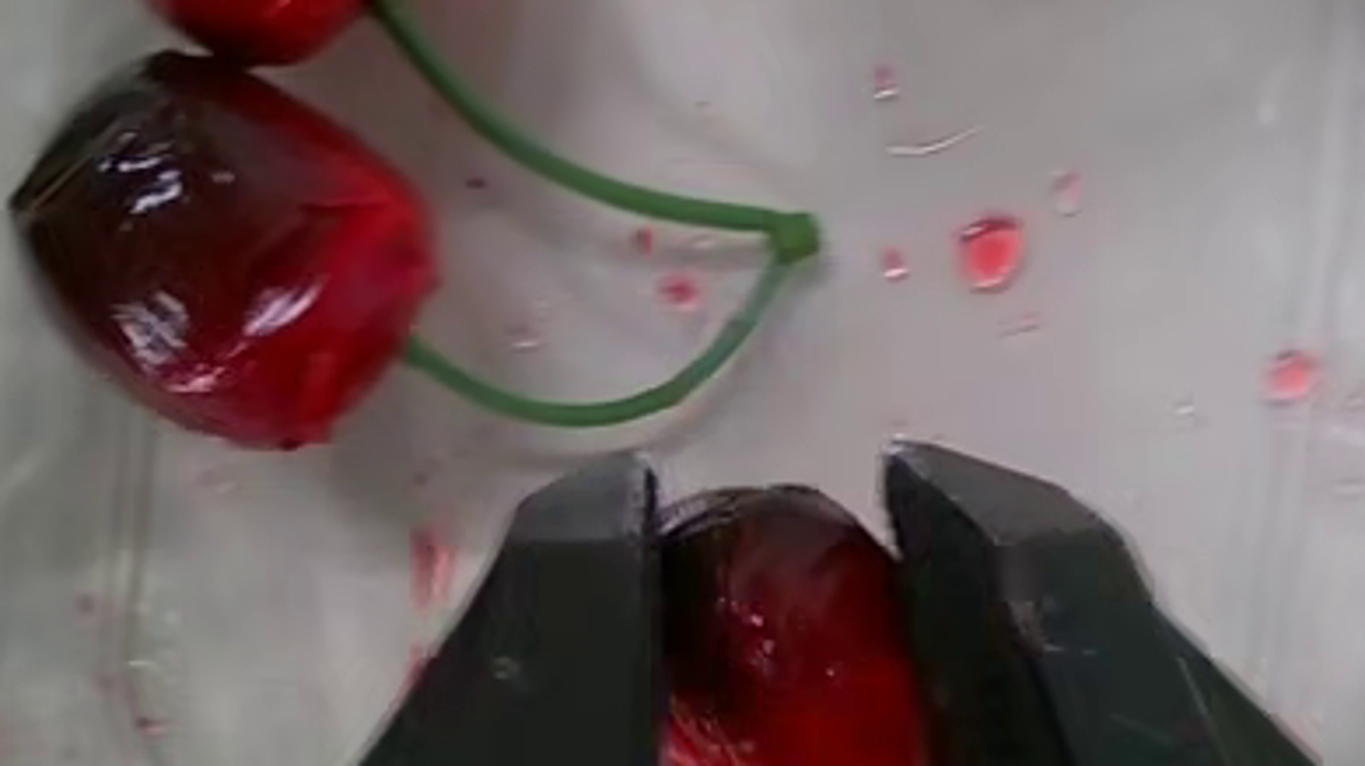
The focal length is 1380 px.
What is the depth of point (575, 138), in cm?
11.7
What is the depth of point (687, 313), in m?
0.117
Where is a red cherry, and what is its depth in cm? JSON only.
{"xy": [218, 239], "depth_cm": 9.8}
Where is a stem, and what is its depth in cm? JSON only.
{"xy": [796, 236], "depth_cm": 11.6}
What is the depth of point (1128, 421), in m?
0.115
